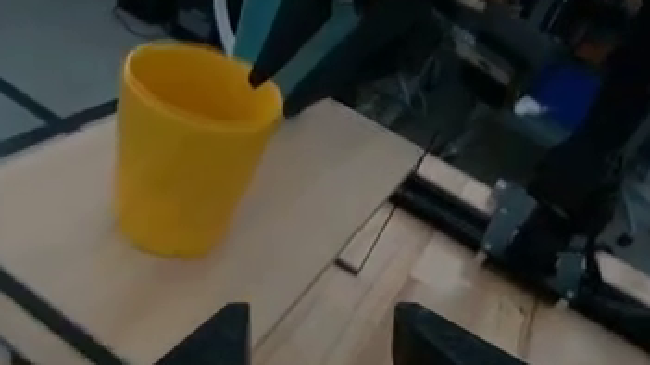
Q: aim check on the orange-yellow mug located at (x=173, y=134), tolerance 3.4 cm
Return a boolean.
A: false
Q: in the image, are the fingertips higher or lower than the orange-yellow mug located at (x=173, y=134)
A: lower
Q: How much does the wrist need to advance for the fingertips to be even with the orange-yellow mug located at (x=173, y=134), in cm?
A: about 19.1 cm
